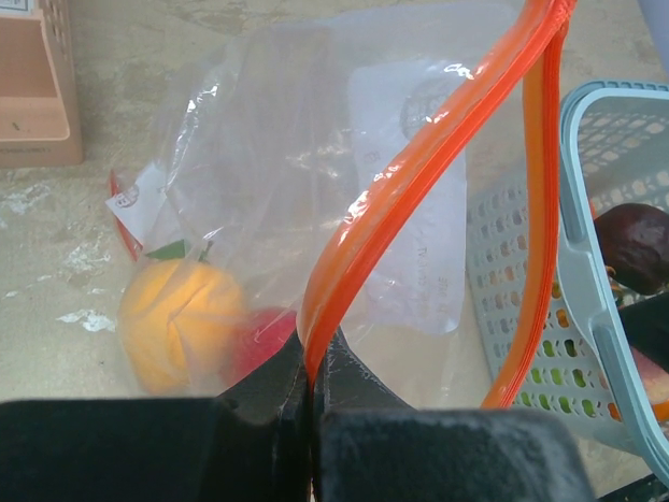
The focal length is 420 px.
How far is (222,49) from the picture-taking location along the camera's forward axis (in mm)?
407

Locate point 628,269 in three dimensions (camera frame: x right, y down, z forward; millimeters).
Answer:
(263, 16, 364)

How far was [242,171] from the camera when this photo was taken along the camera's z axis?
0.365 metres

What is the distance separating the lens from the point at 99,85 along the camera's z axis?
364 millimetres

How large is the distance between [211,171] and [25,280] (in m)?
0.161

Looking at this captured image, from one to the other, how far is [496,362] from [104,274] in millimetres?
356

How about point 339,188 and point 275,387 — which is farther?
point 339,188

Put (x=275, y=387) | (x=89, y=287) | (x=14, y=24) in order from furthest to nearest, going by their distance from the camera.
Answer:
1. (x=89, y=287)
2. (x=14, y=24)
3. (x=275, y=387)

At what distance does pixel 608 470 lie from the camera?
42.9cm

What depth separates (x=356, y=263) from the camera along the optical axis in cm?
9.4

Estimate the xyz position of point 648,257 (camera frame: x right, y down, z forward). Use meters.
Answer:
(0.273, 0.006, 0.355)

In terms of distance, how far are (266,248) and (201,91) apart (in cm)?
16.4

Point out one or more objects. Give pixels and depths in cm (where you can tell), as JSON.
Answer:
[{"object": "red-orange zipper strip", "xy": [423, 174], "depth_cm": 9.5}, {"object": "crinkly clear plastic bag", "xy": [273, 153]}]

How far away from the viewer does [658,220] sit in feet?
1.173

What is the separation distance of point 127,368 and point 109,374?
0.042ft

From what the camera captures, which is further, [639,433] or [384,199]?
[639,433]

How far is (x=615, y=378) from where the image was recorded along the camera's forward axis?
25.5 centimetres

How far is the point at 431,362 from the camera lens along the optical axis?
0.398 metres
